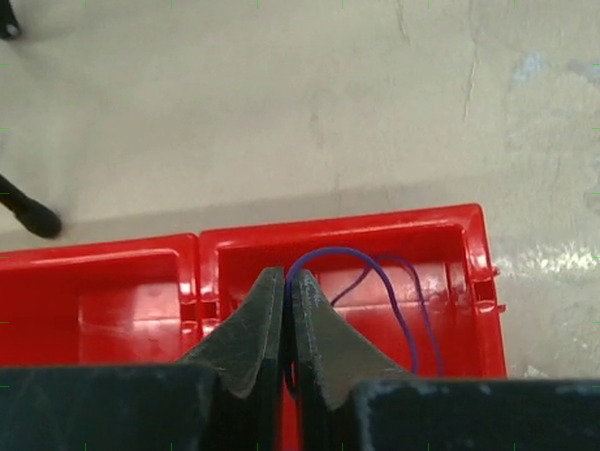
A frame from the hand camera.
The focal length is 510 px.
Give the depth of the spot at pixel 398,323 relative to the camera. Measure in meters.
About 0.273 metres.

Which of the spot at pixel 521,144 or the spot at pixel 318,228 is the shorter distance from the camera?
The spot at pixel 318,228, by the look of it.

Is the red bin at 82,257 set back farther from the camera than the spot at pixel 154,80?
No.

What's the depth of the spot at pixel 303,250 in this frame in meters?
It's roughly 0.224 metres from the lens.

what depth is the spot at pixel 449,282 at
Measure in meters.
I'd estimate 0.269 metres.

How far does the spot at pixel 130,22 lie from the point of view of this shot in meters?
The spot at pixel 130,22 sits about 0.347 metres away.

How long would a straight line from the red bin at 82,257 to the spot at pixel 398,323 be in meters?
About 0.162 metres.

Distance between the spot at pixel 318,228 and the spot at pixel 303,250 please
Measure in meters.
The distance is about 0.015 metres.

